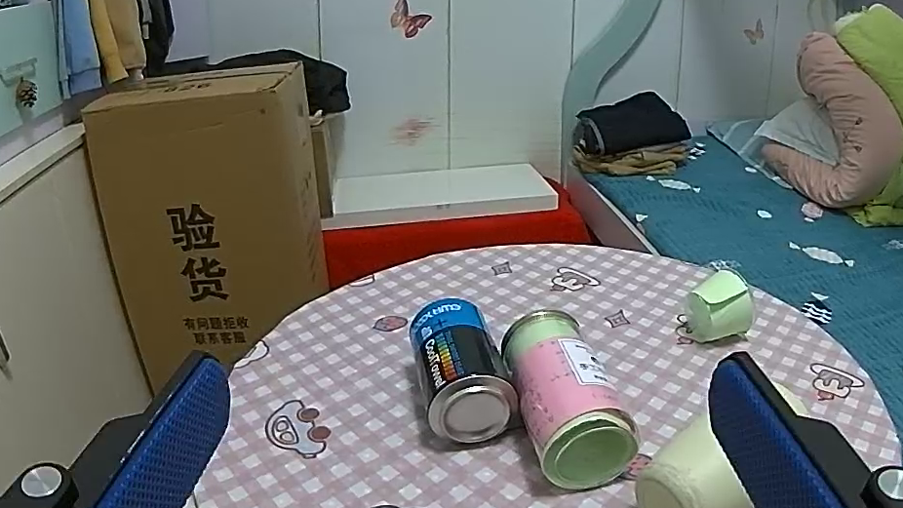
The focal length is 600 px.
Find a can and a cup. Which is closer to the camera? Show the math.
Can: pixel (467, 393), depth: about 39.4 cm
Cup: pixel (689, 494), depth: about 28.7 cm
Comparison: 28.7 < 39.4
Closer to the camera: cup
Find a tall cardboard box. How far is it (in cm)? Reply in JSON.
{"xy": [202, 165], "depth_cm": 111.1}
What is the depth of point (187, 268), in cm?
118.6
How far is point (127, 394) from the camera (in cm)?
117.1
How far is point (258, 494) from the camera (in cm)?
36.3
